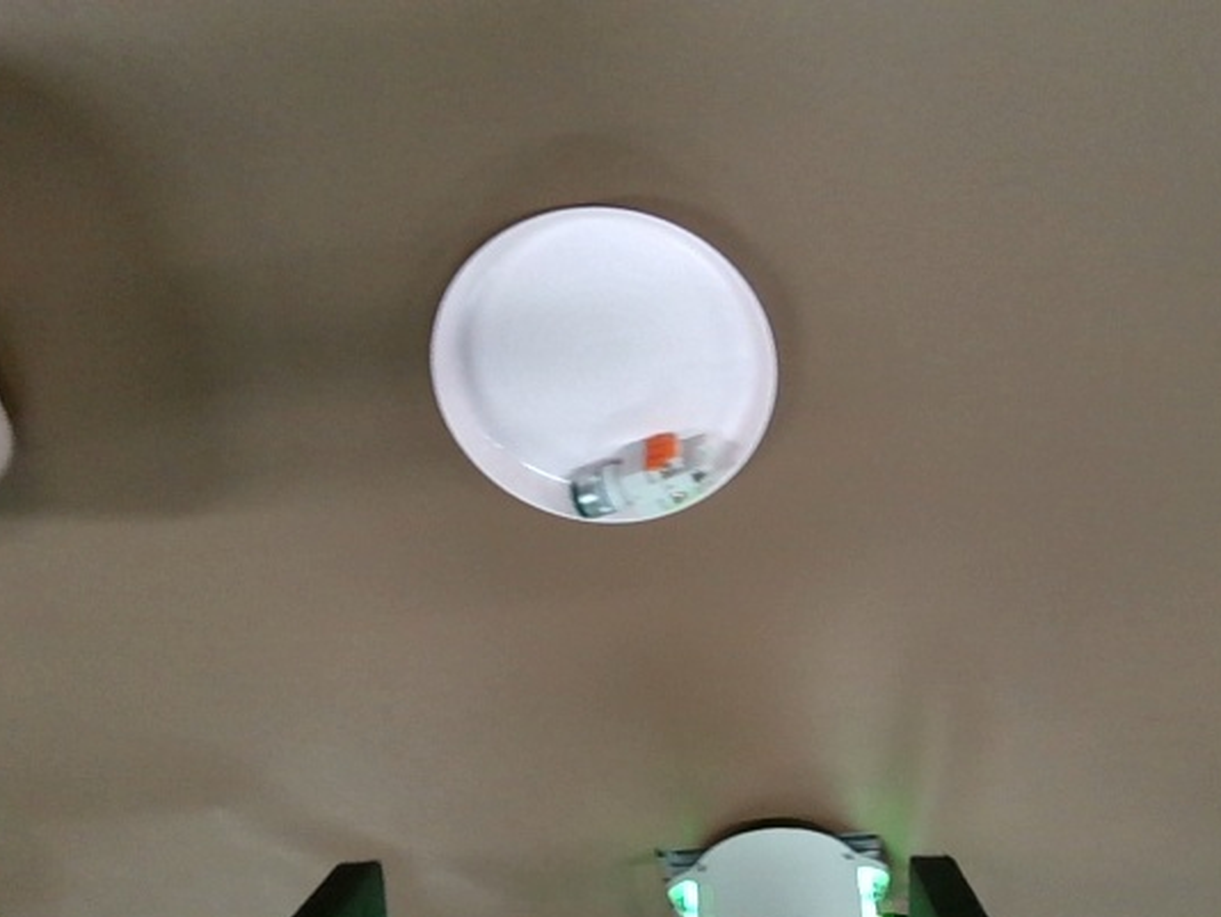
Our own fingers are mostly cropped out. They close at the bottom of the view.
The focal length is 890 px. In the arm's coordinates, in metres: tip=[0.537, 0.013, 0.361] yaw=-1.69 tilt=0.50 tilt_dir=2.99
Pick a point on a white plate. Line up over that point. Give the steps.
White plate: pixel (597, 330)
Going straight down, the gripper lands at: (688, 264)
Error right in the picture ≈ -0.050 m
Error up in the picture ≈ -0.036 m
Picture right, in the arm's axes = (cos(yaw), sin(yaw)) = (cos(-1.69), sin(-1.69)) = (-0.119, -0.993)
Picture up, in the arm's axes = (-sin(yaw), cos(yaw)) = (0.993, -0.119)
Move = error right × picture right + error up × picture up = -0.050 × (-0.119, -0.993) + (-0.036) × (0.993, -0.119) = (-0.030, 0.054) m
New position = tip + move = (0.537, 0.013) + (-0.030, 0.054) = (0.507, 0.067) m
Length of the move = √((-0.030)² + 0.054²) = 0.062 m
Lined up before moving (within 0.02 m)? 0.062 ≥ 0.02, so no
